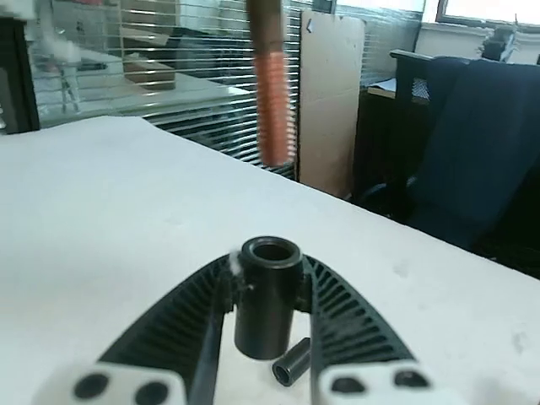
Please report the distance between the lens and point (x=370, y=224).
476 millimetres
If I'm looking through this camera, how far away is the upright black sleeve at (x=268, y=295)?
116 millimetres
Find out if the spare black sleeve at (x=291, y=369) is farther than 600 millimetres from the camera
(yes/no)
no
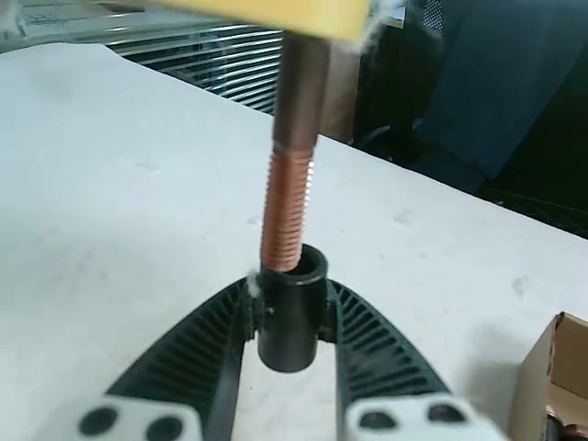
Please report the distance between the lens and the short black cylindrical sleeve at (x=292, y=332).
125 millimetres
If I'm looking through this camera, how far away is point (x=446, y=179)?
490 millimetres
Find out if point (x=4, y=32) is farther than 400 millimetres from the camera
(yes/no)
yes
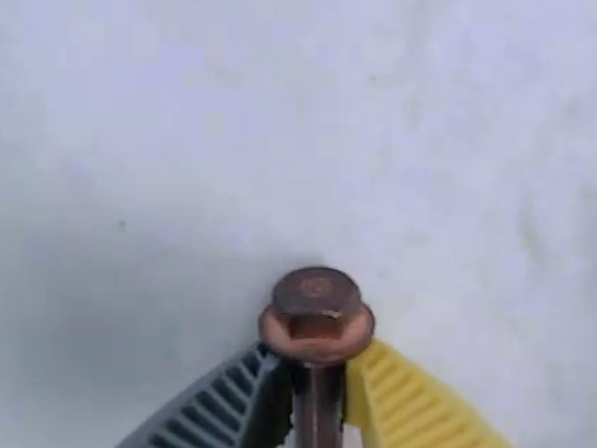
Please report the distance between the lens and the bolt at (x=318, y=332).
112 millimetres
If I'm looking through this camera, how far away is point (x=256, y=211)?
127 millimetres
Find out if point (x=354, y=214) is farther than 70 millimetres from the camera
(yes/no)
yes
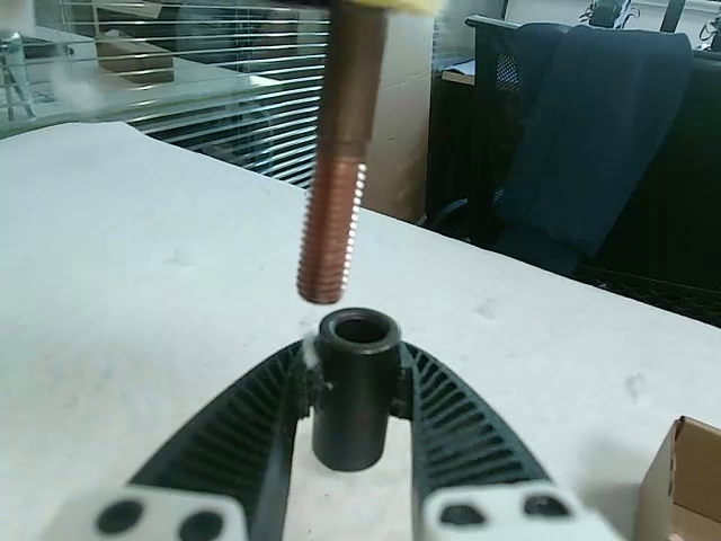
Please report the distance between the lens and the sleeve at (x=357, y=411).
124 millimetres
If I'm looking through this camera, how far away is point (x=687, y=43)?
415 millimetres
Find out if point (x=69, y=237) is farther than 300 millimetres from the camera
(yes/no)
yes
